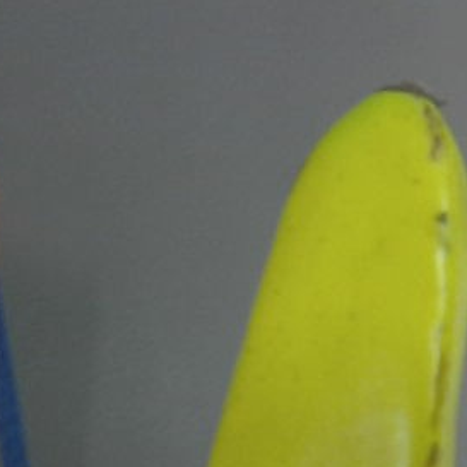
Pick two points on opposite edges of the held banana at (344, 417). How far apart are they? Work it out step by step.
Actual size ≈ 3.6 cm
Edge pixels: (227, 404), (456, 430)
Size in the image = √((456 − 227)² + (430 − 404)²) = 230 px
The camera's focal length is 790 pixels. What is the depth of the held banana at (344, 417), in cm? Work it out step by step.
Distance = focal length × actual size ÷ size in the image = 790 × 3.6 ÷ 230 = 12.4 cm
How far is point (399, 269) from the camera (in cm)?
12.0
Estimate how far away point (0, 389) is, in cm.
29.9
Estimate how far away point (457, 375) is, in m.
0.121
